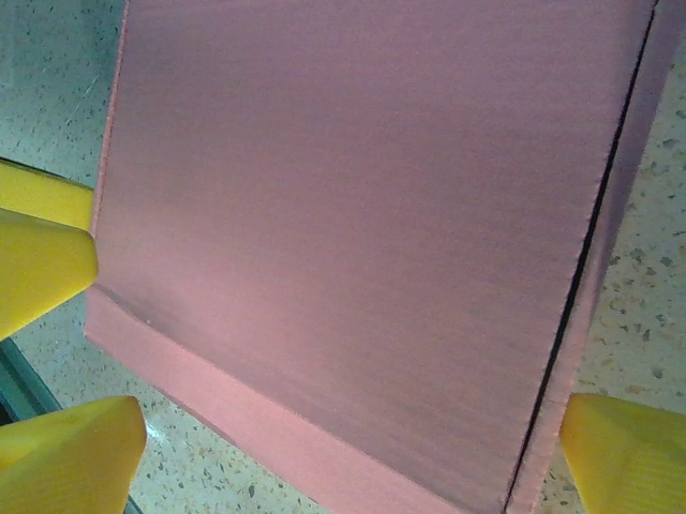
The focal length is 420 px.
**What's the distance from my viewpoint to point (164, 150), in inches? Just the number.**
6.4

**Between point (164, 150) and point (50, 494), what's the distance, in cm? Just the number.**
12.8

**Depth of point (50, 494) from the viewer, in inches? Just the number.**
2.6

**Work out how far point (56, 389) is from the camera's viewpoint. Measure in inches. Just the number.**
10.6

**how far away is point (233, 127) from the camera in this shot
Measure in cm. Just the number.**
14.3

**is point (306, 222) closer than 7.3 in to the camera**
Yes

